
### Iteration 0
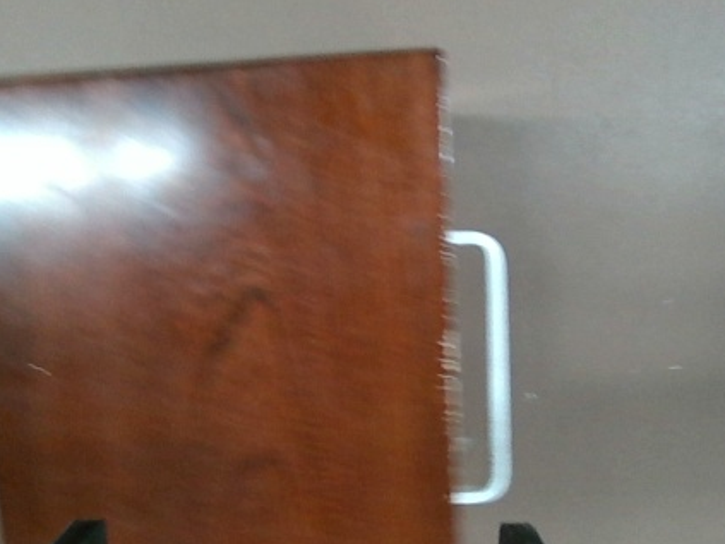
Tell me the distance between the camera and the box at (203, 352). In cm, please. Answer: 34.3 cm
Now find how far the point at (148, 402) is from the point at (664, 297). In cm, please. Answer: 41.6 cm
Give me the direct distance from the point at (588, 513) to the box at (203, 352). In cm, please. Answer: 39.2 cm
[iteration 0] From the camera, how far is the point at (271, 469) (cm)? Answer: 34.7 cm

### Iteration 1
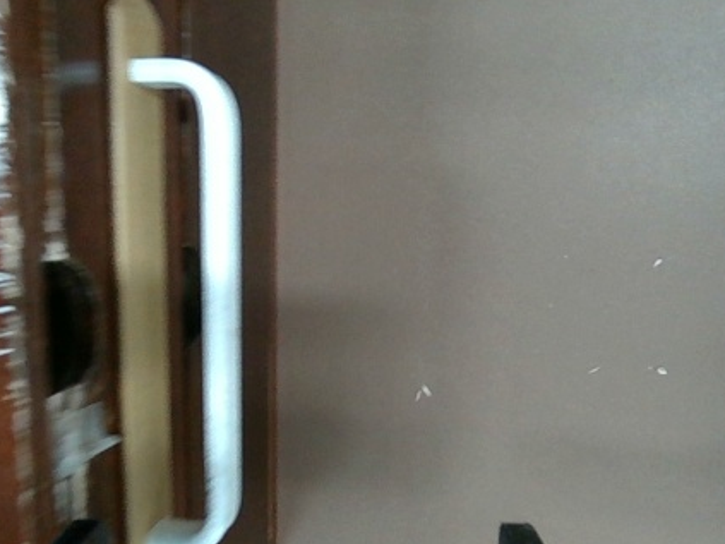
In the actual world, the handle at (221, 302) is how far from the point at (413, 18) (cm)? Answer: 20.6 cm
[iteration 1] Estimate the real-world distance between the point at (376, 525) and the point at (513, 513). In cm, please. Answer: 7.8 cm
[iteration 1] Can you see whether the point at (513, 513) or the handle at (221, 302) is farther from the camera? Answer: The point at (513, 513)
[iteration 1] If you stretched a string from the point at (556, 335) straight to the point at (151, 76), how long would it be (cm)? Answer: 23.5 cm
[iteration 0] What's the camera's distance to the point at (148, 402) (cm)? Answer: 34.6 cm
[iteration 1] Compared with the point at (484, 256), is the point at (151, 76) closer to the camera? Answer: Yes
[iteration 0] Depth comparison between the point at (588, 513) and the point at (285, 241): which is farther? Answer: The point at (588, 513)
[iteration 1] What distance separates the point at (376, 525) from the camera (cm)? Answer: 37.4 cm
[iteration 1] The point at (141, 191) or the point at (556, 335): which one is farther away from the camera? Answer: The point at (556, 335)
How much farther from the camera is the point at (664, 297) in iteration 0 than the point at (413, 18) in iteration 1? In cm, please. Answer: 20.2 cm
